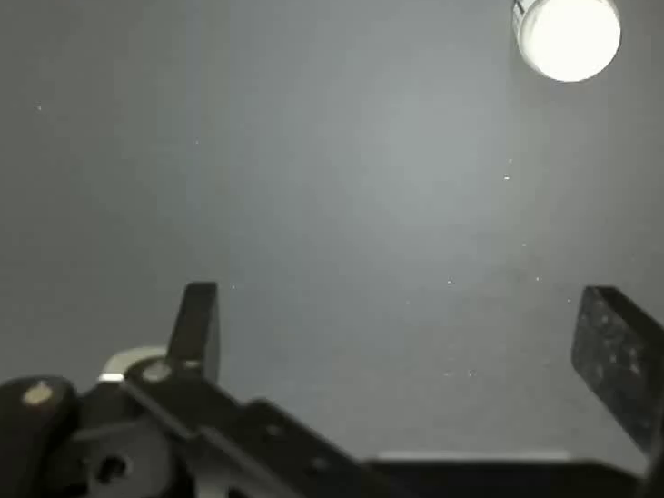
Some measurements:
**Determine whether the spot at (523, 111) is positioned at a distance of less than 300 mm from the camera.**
Nope

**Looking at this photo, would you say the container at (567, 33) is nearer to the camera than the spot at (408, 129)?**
Yep

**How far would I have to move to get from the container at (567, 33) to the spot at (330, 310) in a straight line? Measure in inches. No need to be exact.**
Around 12 in

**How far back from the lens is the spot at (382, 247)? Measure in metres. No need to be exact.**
Around 0.53 m

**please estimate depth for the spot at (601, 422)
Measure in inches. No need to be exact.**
Around 22 in

